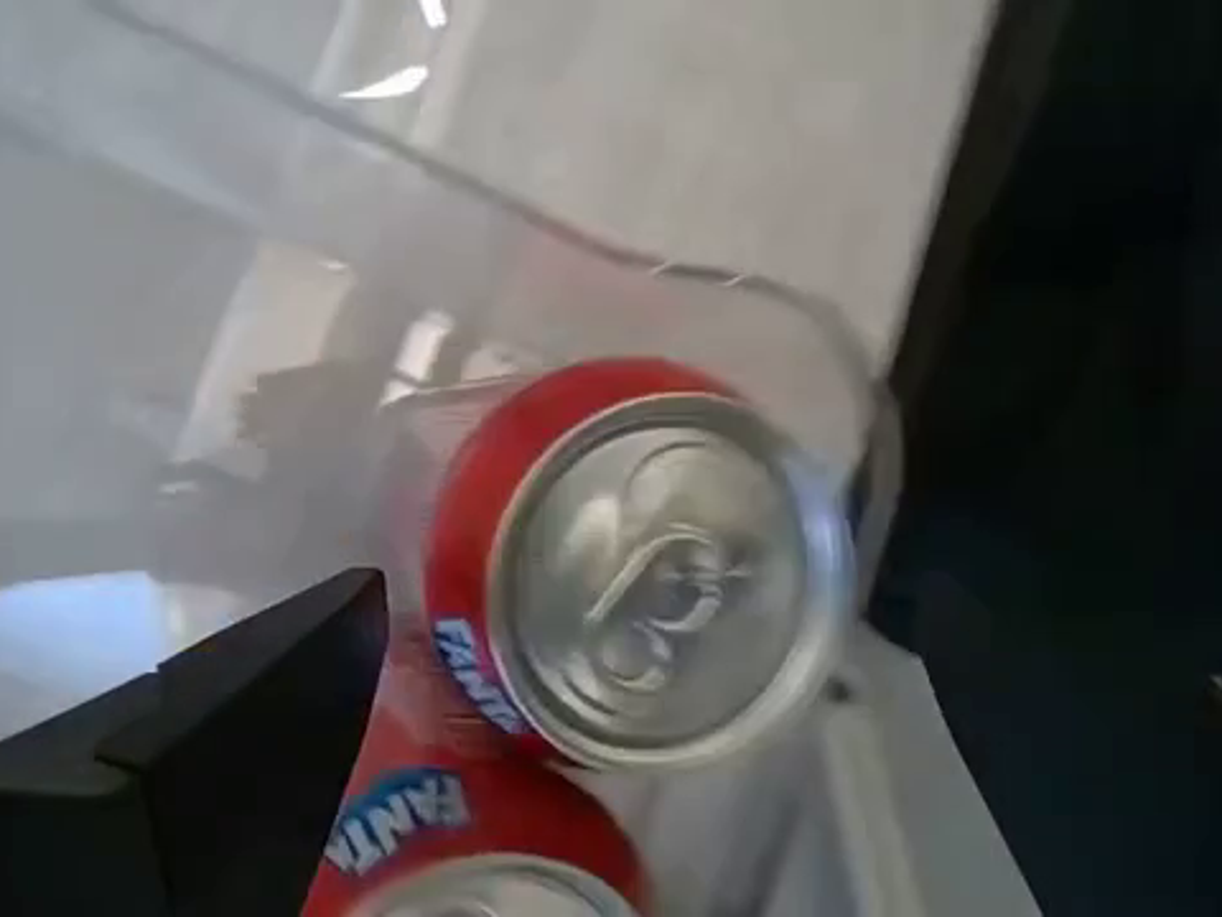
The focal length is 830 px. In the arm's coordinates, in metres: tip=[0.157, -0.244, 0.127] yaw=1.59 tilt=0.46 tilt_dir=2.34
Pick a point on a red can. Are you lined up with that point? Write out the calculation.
Red can: at (635, 574)
Going straight down, the gripper lands at: (625, 590)
Offset right in the picture ≈ 0.002 m
Offset up in the picture ≈ 0.002 m
Picture right, in the arm's axes = (cos(yaw), sin(yaw)) = (cos(1.59), sin(1.59)) = (-0.019, 1.000)
Picture up, in the arm's axes = (-sin(yaw), cos(yaw)) = (-1.000, -0.019)
Move = offset right × picture right + offset up × picture up = 0.002 × (-0.019, 1.000) + 0.002 × (-1.000, -0.019) = (-0.002, 0.002) m
New position = tip + move = (0.157, -0.244) + (-0.002, 0.002) = (0.155, -0.242) m
Length of the move = √((-0.002)² + 0.002²) = 0.003 m
Lined up (within 0.02 m)? 0.003 < 0.02, so yes
